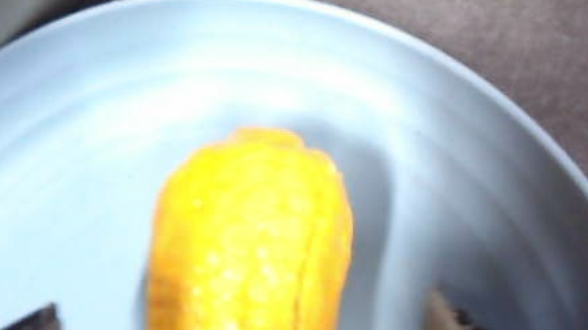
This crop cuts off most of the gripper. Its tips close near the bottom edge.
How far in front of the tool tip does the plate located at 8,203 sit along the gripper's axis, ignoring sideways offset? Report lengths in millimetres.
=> The plate located at 8,203 is 40 millimetres ahead.
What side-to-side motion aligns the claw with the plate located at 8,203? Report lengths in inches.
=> 2.5 inches left or so.
